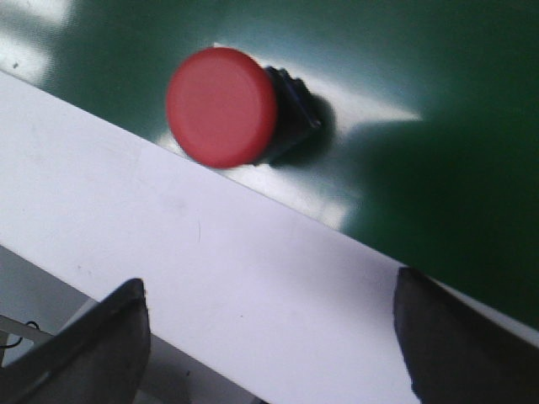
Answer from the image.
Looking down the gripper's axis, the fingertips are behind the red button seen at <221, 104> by 3.0 centimeters.
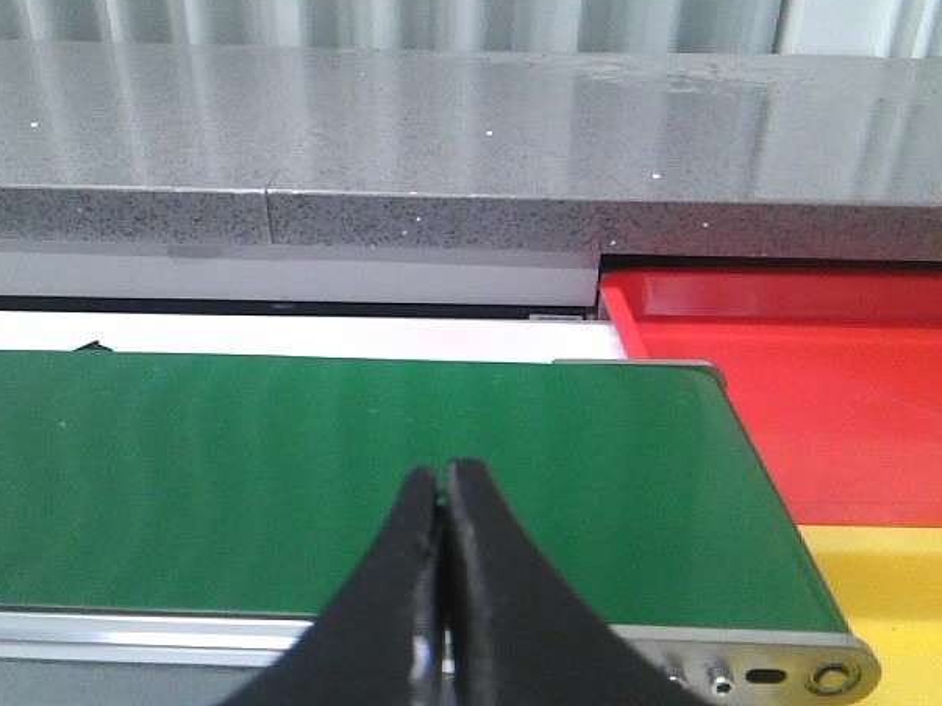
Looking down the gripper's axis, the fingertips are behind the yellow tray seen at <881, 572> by 15.9 centimeters.
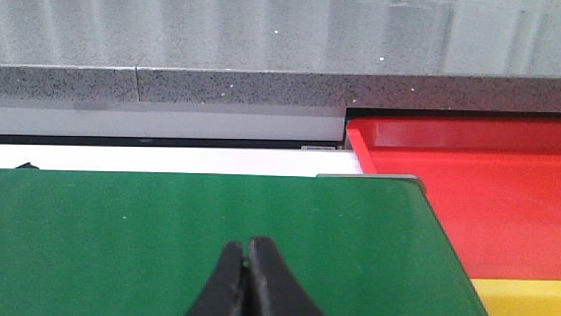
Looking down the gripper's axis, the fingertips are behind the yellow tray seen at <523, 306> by 15.9 centimeters.
